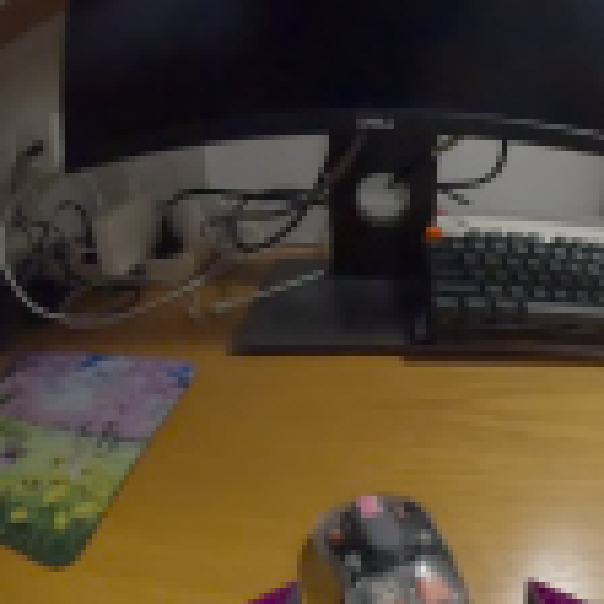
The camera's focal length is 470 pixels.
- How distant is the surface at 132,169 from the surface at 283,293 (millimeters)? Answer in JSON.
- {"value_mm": 275}
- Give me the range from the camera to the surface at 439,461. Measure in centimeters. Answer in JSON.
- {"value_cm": 27.5}
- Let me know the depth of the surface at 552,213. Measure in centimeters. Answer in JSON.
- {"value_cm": 59.8}
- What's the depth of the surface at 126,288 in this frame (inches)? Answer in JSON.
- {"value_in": 22.9}
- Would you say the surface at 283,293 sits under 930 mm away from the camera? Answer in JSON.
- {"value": true}
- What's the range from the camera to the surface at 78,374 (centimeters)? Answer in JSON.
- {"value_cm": 41.7}
